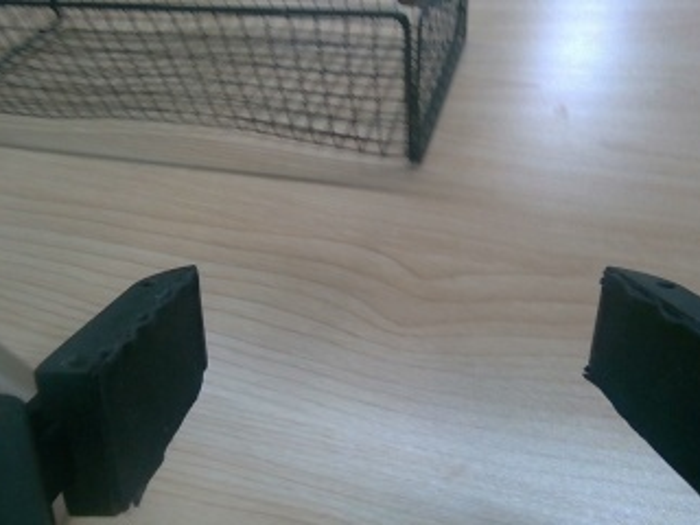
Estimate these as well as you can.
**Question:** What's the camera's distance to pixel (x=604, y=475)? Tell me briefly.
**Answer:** Depth: 14.7 cm.

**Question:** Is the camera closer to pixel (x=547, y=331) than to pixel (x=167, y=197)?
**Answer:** Yep

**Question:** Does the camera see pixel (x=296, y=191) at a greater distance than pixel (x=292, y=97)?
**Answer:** Nope

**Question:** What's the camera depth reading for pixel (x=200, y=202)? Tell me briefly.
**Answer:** About 25.7 cm from the camera.

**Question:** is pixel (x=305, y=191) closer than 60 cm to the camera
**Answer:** Yep

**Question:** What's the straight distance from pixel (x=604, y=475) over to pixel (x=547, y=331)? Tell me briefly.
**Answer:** Best guess: 5.4 cm.

